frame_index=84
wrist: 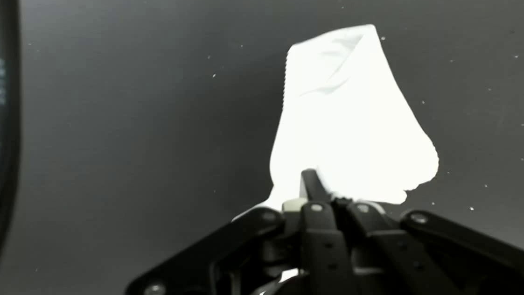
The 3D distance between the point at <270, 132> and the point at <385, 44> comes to 10.4 centimetres.
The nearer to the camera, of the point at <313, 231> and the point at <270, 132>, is the point at <313, 231>.
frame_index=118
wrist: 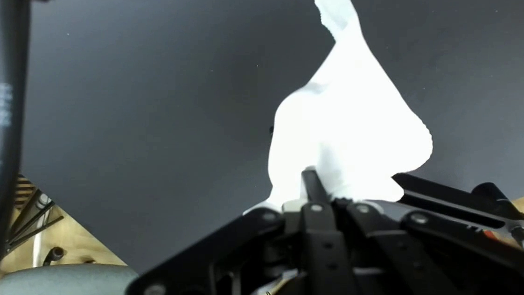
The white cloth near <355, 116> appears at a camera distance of 17.9 centimetres.
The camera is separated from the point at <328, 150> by 18.0 centimetres.
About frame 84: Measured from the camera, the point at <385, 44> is 24.6 centimetres away.
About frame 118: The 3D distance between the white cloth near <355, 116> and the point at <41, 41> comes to 41.5 centimetres.
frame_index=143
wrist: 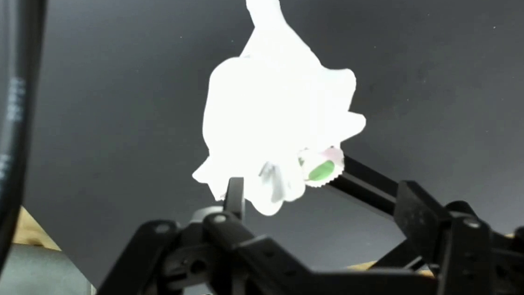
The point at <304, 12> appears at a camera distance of 39.3 centimetres.
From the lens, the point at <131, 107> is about 45.3 centimetres away.
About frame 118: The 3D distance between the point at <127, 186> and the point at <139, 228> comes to 9.8 centimetres.
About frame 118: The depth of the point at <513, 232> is 30.6 centimetres.
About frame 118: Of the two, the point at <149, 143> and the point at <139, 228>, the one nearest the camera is the point at <149, 143>.
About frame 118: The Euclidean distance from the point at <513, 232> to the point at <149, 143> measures 45.1 centimetres.
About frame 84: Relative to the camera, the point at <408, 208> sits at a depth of 30.4 centimetres.
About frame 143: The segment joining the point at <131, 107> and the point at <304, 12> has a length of 25.1 centimetres.
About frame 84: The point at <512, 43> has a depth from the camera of 25.0 centimetres.
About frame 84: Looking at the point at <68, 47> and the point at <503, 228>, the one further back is the point at <503, 228>.
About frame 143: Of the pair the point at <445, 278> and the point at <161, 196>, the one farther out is the point at <161, 196>.
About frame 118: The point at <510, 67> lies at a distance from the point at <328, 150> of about 45.1 centimetres.
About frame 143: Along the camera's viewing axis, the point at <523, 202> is 56.0 centimetres out.
